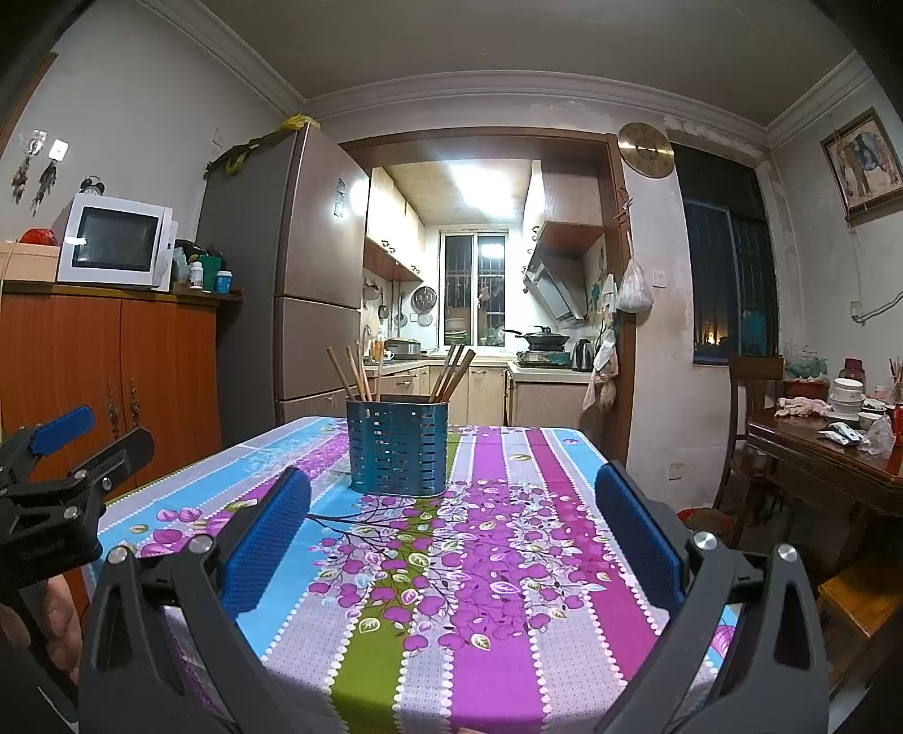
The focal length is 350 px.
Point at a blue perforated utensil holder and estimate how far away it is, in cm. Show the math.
Position in the image: (396, 437)
Opposite edges: (349, 444), (446, 447)
Span in pixels = sqrt((446 - 349)^2 + (447 - 444)^2) = 97 px
True span ≈ 14.2 cm
Distance from the camera = focal length * true span / span in pixels = 350 * 14.2 / 97 = 51.2 cm
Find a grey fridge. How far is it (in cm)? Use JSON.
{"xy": [283, 220], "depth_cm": 101.7}
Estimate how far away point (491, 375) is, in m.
3.359
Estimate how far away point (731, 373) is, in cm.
144.5
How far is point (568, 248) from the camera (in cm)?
226.1
